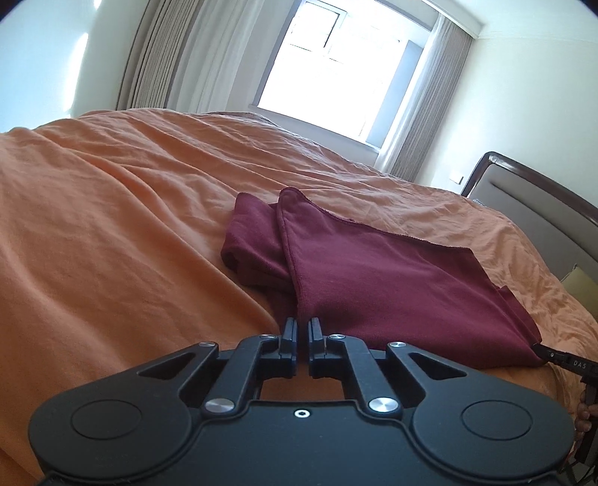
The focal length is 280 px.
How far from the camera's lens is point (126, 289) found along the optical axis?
14.1cm

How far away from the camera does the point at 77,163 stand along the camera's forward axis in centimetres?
20.0

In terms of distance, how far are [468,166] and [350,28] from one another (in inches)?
87.77

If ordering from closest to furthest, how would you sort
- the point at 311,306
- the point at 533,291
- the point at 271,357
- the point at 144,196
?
the point at 271,357
the point at 311,306
the point at 144,196
the point at 533,291

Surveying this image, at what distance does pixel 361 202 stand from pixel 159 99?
8.331 ft

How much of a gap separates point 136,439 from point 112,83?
2.823 metres

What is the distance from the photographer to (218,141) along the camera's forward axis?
537 mm

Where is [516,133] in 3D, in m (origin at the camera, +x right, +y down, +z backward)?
(1.659, -0.964, -1.527)

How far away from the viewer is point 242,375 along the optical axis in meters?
0.074

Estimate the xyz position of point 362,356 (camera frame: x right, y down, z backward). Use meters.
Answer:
(0.020, 0.033, -0.088)

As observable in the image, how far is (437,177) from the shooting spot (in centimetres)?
251.0

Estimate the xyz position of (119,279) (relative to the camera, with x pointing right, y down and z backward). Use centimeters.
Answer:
(-10.9, 1.3, -14.2)

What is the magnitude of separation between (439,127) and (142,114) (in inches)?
117.21

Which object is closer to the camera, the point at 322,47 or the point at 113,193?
the point at 113,193

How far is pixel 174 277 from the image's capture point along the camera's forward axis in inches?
6.52

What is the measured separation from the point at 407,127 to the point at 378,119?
0.672m

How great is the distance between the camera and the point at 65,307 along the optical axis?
10.9 centimetres

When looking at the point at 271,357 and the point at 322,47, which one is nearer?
the point at 271,357

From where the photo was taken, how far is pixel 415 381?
0.068 metres

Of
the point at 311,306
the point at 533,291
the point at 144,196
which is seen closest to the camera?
the point at 311,306

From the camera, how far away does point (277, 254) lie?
235mm

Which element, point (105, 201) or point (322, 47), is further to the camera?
point (322, 47)

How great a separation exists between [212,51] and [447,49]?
94.08 inches
